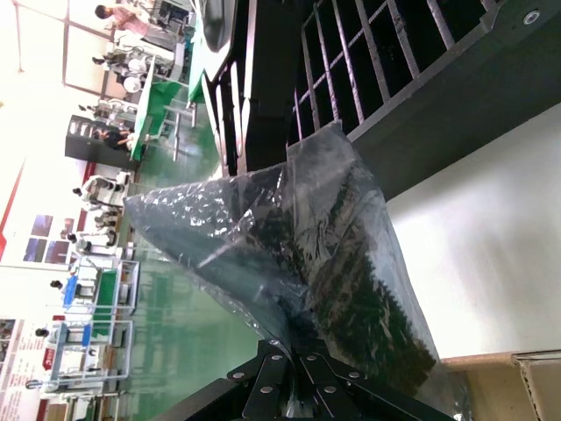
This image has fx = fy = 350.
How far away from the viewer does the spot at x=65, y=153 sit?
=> 7.802 m
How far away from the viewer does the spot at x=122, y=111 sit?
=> 6.252 m
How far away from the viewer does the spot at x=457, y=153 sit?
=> 0.415 m
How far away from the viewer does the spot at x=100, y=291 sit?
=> 6.312 m
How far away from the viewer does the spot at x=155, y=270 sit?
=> 5.823 m
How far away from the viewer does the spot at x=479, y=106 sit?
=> 0.343 m
